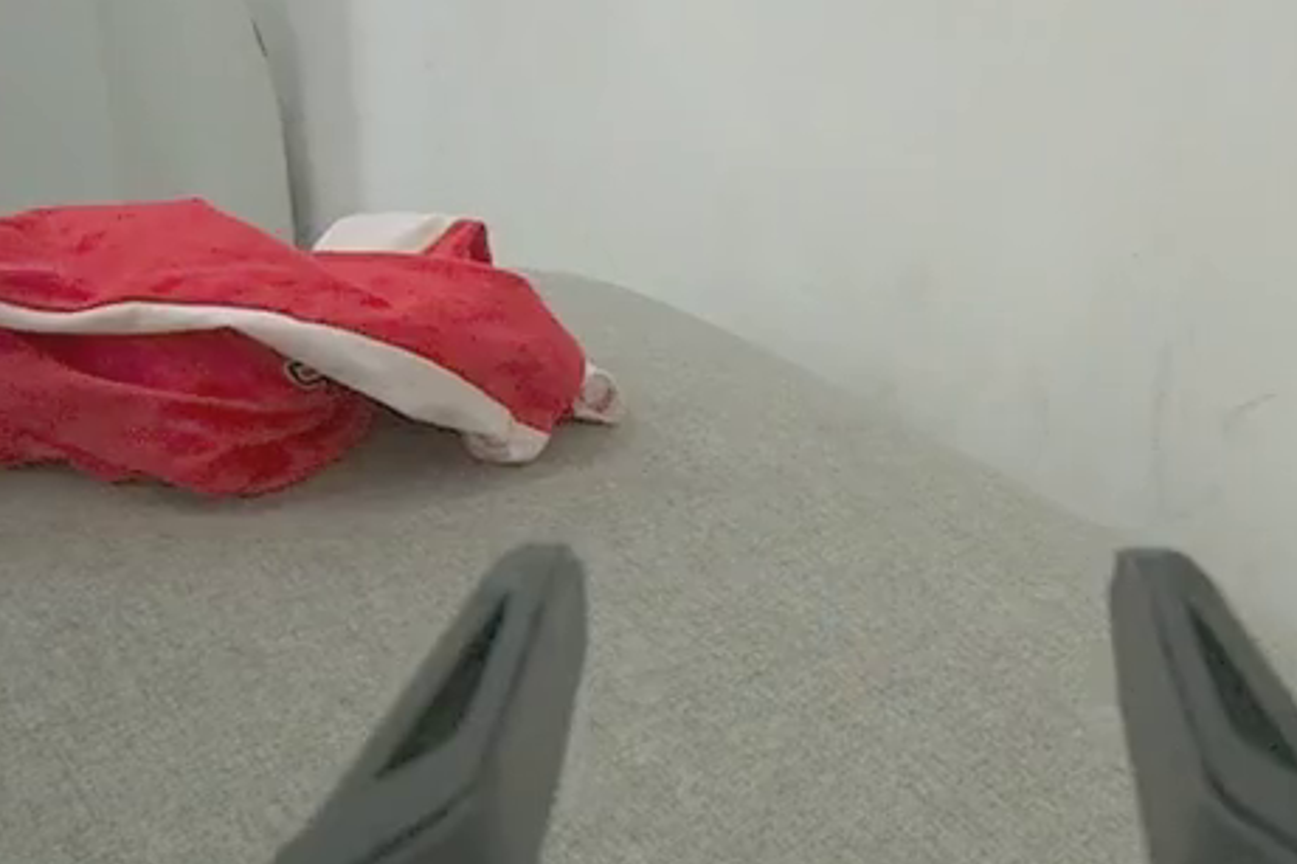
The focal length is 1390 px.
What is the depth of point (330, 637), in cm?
31.3
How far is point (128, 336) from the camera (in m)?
0.348
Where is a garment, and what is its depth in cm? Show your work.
Position in the image: (130, 339)
Endpoints: (109, 475), (127, 206)
Span in pixels = √((127 - 109)² + (475 - 206)²) = 270 px
Actual span ≈ 7.1 cm
Depth = focal length · actual span / span in pixels = 1390 · 7.1 / 270 = 36.6 cm
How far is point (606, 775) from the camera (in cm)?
27.8
